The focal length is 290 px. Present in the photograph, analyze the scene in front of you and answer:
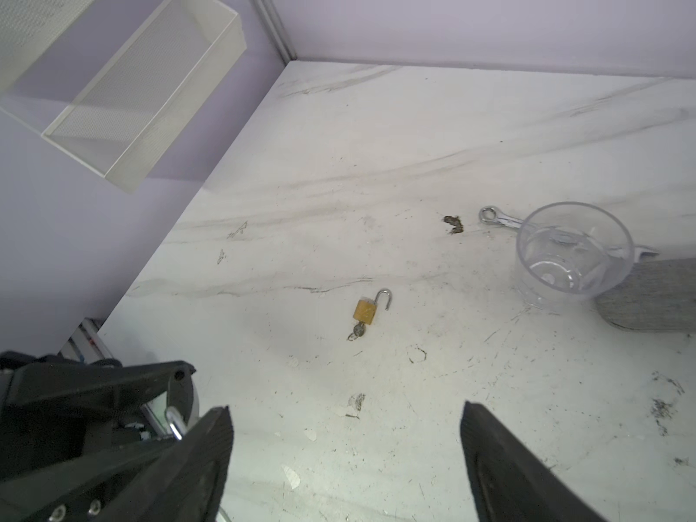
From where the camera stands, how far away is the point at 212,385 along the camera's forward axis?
42.8 cm

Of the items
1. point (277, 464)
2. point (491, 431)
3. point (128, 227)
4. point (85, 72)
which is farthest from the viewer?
point (128, 227)

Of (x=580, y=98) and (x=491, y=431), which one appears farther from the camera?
(x=580, y=98)

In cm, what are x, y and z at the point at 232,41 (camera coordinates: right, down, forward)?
(-19.5, -34.7, 48.0)

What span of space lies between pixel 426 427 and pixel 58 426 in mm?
304

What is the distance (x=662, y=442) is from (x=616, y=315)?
10.1 cm

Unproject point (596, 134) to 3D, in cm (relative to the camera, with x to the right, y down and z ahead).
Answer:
(32.0, -15.4, 38.1)

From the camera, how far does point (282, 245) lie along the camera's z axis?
0.486 m

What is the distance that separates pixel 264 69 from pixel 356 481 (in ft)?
2.604

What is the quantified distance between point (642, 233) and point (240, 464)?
0.527 metres

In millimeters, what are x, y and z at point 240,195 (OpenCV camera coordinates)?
(-214, -122, 572)

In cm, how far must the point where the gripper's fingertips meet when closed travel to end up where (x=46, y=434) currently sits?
18.2

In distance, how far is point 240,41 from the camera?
495mm

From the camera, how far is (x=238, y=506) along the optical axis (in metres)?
0.352

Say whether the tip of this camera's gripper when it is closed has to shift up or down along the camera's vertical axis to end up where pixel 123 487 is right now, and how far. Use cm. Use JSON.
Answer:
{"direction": "down", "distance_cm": 7.0}

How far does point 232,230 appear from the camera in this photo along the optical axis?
0.541 meters

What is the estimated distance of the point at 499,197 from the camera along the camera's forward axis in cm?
39.2

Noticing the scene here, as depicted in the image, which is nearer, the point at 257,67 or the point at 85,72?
the point at 85,72

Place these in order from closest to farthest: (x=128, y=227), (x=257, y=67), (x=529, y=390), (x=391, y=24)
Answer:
(x=529, y=390), (x=391, y=24), (x=128, y=227), (x=257, y=67)

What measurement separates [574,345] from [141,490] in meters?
0.367

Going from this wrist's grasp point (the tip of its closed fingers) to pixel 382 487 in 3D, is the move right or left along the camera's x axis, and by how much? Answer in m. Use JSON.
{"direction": "right", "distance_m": 0.038}

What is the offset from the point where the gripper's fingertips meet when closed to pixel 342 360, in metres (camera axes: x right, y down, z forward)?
(-0.005, 0.070, 0.283)

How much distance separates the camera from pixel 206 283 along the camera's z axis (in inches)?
20.11

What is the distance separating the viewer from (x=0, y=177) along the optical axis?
421 mm

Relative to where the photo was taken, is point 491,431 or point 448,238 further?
point 448,238

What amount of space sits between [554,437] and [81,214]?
2.456ft

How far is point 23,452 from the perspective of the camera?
14.7 cm
